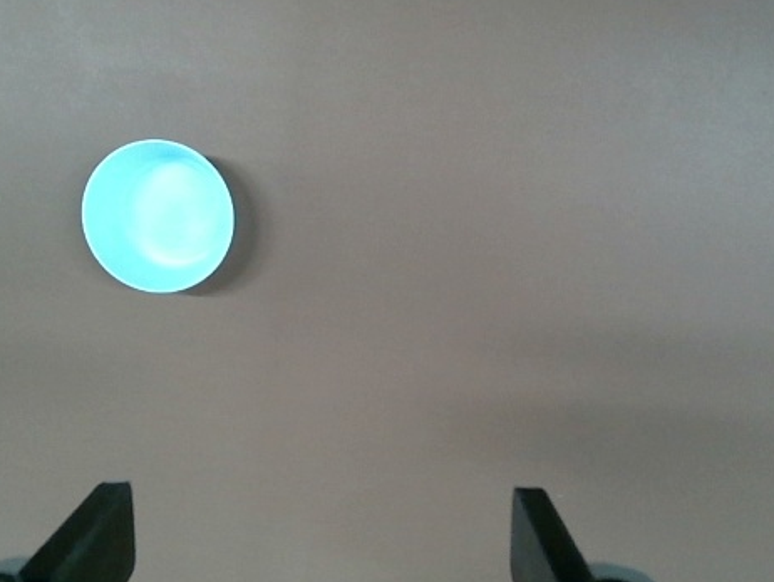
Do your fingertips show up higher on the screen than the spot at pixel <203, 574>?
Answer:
Yes.
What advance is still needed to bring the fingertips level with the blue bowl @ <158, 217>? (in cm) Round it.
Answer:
Looks like 39 cm.
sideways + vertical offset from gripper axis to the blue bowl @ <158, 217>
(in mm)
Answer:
Move 164 mm left and 56 mm up.
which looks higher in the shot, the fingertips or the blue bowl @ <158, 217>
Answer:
The blue bowl @ <158, 217> is higher in the shot.
